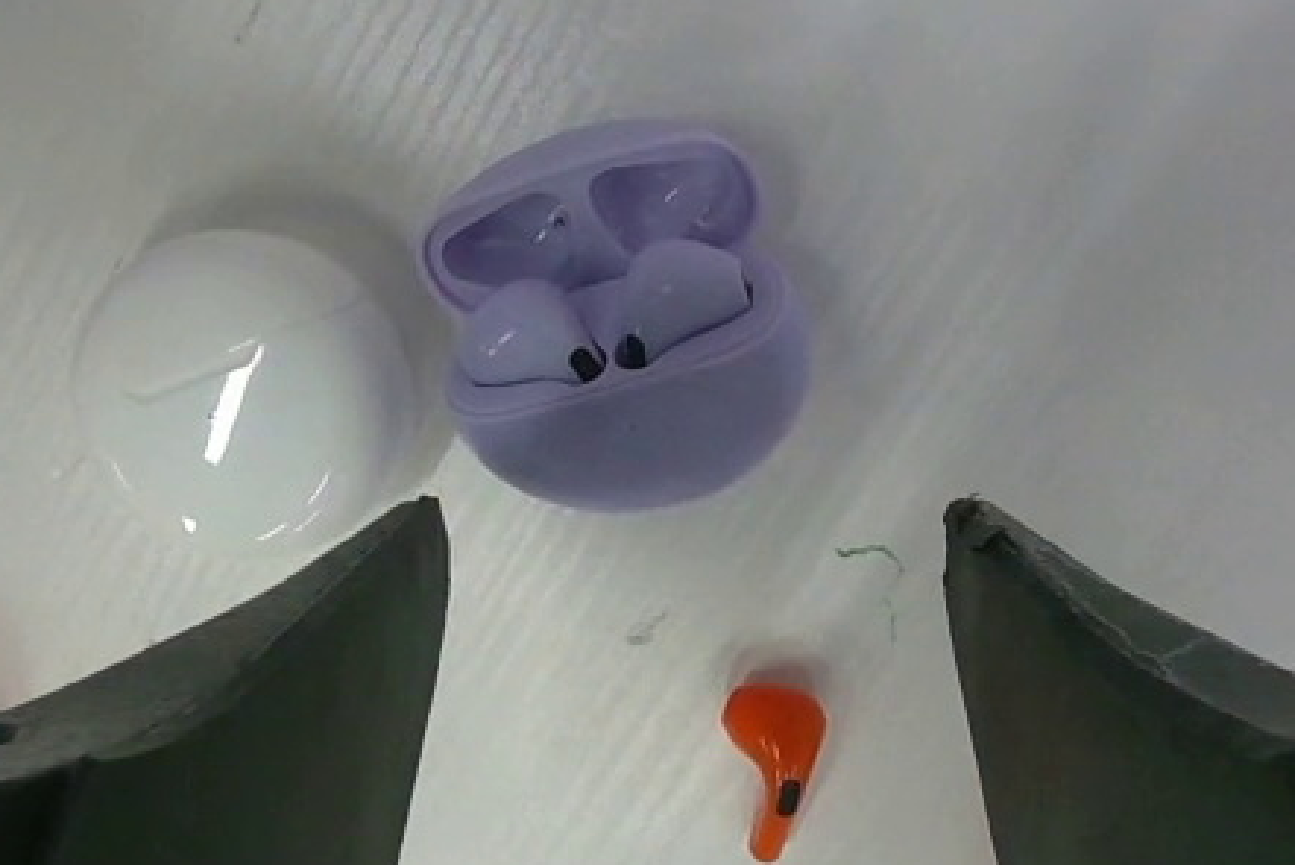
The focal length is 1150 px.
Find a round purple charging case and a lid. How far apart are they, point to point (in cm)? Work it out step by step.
Round purple charging case: pixel (654, 435), depth ≈ 14.9 cm
Lid: pixel (563, 212), depth ≈ 15.1 cm
Gap in the image plane ≈ 3.2 cm
Depth gap = 15.1 - 14.9 = 0.2 cm
Distance = sqrt(gap in the image plane^2 + depth gap^2) = sqrt(3.2^2 + 0.2^2) = 3.2 cm
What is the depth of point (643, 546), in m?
0.181
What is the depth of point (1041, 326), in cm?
16.9
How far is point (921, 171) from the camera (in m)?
0.165
